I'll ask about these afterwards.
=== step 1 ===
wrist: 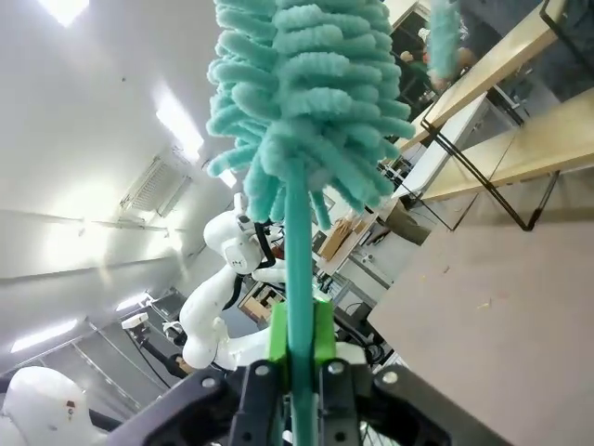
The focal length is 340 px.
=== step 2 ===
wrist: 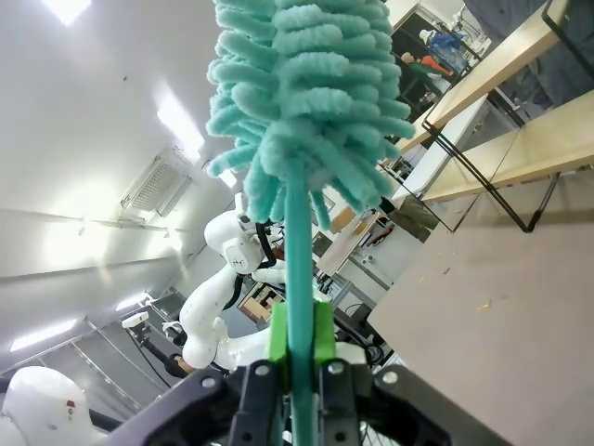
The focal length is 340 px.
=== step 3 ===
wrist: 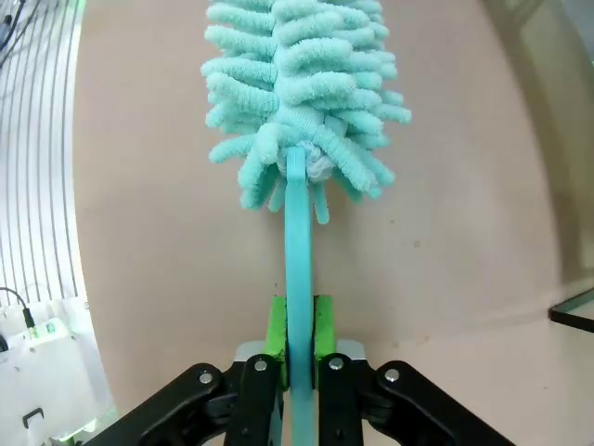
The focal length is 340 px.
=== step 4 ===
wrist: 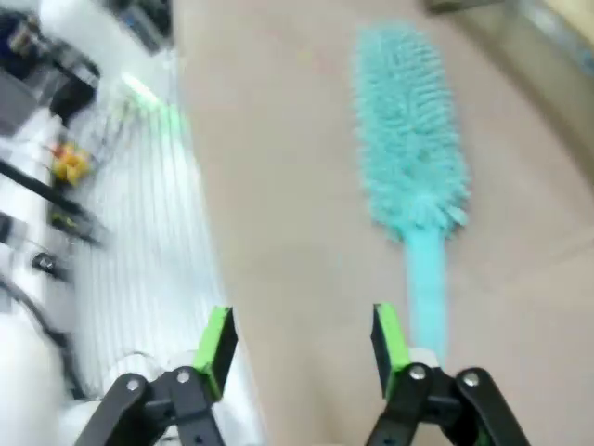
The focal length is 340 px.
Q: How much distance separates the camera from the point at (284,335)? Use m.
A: 0.34 m
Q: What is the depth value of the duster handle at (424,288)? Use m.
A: 0.30 m
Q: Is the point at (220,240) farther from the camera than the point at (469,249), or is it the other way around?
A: the point at (220,240)
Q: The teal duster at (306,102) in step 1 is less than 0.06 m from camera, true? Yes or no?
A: no
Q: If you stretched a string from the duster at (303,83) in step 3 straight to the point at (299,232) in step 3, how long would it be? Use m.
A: 0.05 m
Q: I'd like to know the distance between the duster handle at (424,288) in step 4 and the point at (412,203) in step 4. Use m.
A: 0.08 m
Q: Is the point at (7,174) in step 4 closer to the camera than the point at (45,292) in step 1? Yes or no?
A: yes
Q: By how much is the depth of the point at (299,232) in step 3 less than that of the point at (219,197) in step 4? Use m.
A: 0.30 m
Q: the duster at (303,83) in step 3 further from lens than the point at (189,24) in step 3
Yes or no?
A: no
